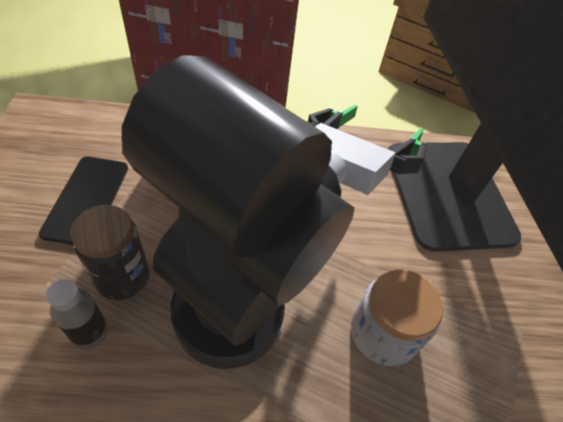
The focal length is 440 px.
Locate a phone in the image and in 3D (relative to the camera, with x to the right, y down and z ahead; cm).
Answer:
(83, 195), at (-29.2, -2.3, 64.4)

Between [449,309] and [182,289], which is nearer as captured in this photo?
[182,289]

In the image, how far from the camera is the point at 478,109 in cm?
62.5

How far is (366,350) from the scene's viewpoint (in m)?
0.530

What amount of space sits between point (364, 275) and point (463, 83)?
32.7 centimetres

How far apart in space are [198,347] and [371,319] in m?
0.200

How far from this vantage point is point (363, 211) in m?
0.684

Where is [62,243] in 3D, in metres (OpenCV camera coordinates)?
(-0.301, 0.045, 0.603)

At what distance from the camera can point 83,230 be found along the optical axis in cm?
48.0

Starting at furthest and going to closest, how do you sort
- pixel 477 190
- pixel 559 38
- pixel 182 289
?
pixel 477 190
pixel 559 38
pixel 182 289

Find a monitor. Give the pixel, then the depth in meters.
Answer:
(515, 127), 0.548 meters

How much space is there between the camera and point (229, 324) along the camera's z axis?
1.345 ft

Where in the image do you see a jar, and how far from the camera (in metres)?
(396, 317), 0.478 metres

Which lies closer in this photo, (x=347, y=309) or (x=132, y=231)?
(x=132, y=231)

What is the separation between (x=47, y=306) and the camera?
549 millimetres

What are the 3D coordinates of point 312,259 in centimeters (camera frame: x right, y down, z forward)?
(2.6, 4.1, 37.0)

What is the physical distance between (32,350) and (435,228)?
566mm

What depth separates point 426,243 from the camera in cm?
64.5

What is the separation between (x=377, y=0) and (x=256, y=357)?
2580mm

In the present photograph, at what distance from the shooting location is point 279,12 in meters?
0.462
